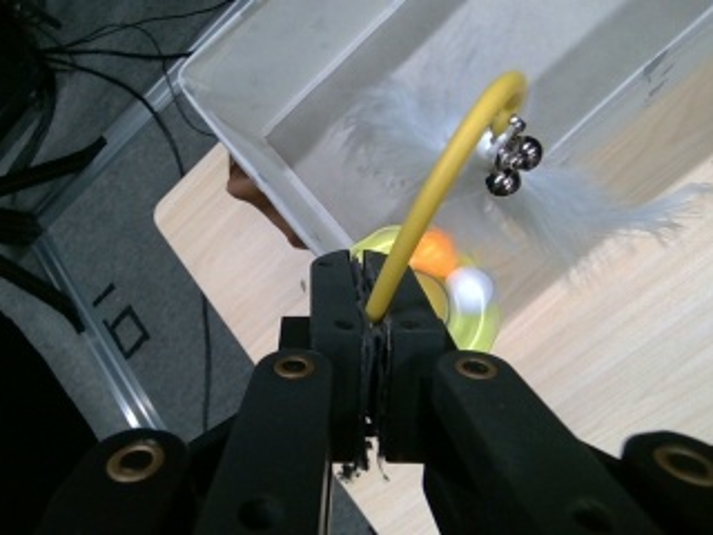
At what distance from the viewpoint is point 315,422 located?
0.064 meters

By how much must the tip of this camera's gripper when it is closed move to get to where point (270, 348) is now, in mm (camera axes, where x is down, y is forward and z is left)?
(93, 479, 107)

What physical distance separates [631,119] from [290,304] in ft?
1.367

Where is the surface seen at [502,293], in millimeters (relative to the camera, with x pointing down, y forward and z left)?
(28, 536, -155)

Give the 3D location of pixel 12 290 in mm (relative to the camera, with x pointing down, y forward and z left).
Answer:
(75, 1444, 1098)

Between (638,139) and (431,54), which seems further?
(431,54)

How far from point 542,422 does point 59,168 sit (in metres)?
1.585

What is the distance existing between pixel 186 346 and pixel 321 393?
1.336m

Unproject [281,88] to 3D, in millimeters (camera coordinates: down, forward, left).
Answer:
(-207, 552, 87)

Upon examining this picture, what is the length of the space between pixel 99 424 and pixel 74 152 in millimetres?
809

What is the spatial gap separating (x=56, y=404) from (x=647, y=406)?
133.3cm

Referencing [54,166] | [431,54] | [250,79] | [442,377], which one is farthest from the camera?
[54,166]

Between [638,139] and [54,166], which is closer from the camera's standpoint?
[638,139]

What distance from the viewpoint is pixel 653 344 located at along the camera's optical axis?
19.83 inches

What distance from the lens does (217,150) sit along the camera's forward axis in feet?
2.042

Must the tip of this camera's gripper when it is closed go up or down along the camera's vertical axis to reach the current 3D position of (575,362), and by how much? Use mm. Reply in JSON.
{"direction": "down", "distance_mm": 90}

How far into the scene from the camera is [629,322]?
0.509m

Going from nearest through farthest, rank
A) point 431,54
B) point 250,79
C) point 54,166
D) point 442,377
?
point 442,377
point 250,79
point 431,54
point 54,166

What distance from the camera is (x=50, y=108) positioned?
4.765 ft

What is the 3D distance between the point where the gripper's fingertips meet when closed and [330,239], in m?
0.400

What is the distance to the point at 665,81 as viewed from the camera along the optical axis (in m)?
0.434

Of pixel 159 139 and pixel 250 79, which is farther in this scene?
pixel 159 139

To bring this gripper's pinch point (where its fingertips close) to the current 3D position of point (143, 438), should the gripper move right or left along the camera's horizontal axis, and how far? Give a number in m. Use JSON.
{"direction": "left", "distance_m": 0.027}

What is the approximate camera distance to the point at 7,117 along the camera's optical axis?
1.427 meters

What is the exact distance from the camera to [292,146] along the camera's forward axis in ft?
1.938

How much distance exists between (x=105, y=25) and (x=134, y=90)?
24.4cm

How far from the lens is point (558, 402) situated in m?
0.520
